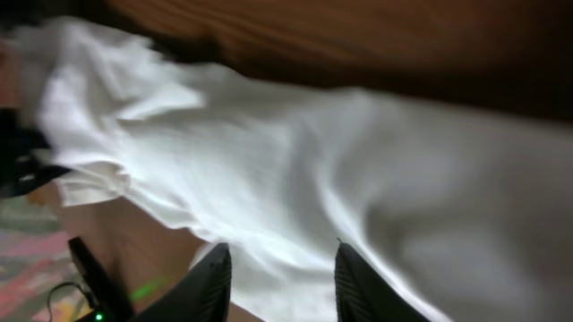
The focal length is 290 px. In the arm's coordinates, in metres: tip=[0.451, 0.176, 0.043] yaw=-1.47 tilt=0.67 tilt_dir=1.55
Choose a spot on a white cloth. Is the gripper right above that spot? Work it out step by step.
White cloth: at (281, 166)
Where the gripper would land: (349, 210)
Offset right in the image ≈ -0.036 m
Offset up in the image ≈ 0.014 m
Image right, in the arm's axes = (cos(yaw), sin(yaw)) = (cos(-1.47), sin(-1.47)) = (0.101, -0.995)
Image up, in the arm's axes = (-sin(yaw), cos(yaw)) = (0.995, 0.101)
Move = offset right × image right + offset up × image up = -0.036 × (0.101, -0.995) + 0.014 × (0.995, 0.101) = (0.010, 0.037) m
New position = tip + move = (0.451, 0.176) + (0.010, 0.037) = (0.461, 0.213) m
Distance to move = √(0.010² + 0.037²) = 0.038 m
Lined up (within 0.02 m)? 0.038 ≥ 0.02, so no
